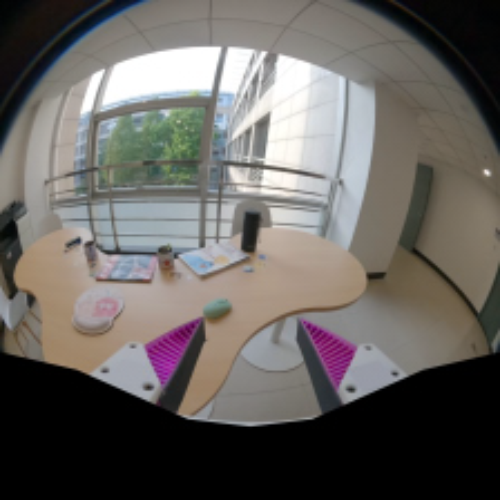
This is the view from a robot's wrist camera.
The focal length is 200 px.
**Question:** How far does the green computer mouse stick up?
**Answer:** around 1.4 in

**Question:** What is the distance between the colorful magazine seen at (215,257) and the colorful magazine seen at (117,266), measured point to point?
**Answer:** around 18.6 in

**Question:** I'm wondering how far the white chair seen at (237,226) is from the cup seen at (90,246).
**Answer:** around 48.2 in

